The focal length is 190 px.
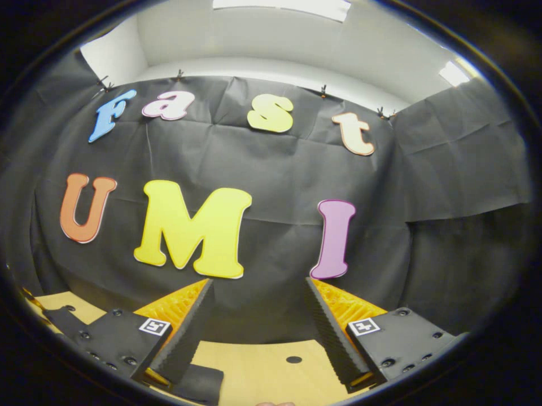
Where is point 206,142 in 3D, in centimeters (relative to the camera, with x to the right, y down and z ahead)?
(-22.5, -24.7, 58.1)

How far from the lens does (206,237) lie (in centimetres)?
49.4

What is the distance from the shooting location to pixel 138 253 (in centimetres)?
43.3

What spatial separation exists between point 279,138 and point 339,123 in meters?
0.34

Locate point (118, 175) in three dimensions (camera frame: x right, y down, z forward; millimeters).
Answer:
(-535, -116, 465)

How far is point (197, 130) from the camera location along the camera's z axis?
22.97 inches

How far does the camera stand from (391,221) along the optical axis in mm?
650

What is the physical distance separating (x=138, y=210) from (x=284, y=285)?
21.21 inches

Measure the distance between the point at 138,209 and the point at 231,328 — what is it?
540mm

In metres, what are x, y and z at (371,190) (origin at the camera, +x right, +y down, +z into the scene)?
(0.414, -0.058, 0.660)

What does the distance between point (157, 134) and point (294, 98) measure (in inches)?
25.20

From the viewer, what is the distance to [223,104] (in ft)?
2.09

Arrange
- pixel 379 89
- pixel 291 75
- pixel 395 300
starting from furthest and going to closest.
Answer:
pixel 379 89 > pixel 291 75 > pixel 395 300

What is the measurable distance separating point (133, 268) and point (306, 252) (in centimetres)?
56.5

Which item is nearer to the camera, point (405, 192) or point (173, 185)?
point (173, 185)

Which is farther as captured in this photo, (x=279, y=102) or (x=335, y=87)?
(x=335, y=87)

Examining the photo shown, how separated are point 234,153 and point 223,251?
0.37 metres

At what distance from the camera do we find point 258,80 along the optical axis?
717mm

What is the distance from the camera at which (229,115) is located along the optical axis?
24.83 inches

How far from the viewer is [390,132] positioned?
0.77 metres

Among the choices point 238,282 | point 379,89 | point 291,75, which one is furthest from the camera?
point 379,89

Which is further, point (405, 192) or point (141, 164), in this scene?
point (405, 192)

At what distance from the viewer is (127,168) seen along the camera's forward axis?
48.2 centimetres
